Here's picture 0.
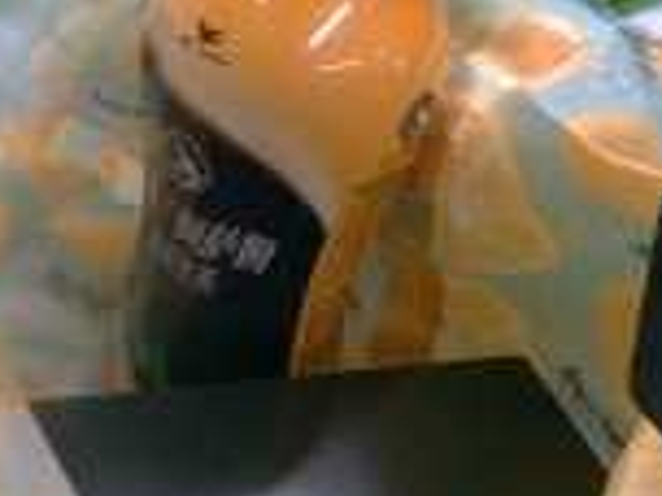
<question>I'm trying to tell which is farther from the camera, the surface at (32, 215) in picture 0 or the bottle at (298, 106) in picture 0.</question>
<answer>surface at (32, 215) in picture 0</answer>
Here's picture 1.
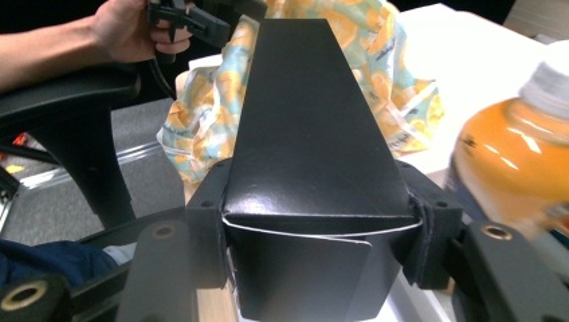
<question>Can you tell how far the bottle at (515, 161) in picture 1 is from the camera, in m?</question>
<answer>0.12</answer>
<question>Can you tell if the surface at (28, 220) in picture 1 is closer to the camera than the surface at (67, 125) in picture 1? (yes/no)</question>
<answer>No.</answer>
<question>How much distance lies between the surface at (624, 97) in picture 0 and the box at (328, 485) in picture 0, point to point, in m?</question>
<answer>0.09</answer>
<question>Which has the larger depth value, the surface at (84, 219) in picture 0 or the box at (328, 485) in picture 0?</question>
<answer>surface at (84, 219) in picture 0</answer>
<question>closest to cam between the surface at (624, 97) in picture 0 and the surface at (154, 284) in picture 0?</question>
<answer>surface at (624, 97) in picture 0</answer>
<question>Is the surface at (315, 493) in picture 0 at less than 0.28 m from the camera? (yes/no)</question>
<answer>Yes.</answer>
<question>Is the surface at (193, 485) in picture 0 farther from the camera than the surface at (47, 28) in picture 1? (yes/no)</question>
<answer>No.</answer>
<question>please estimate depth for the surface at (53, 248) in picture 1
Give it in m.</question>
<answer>0.33</answer>
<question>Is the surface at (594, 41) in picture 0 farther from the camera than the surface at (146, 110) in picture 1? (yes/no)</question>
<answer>No.</answer>
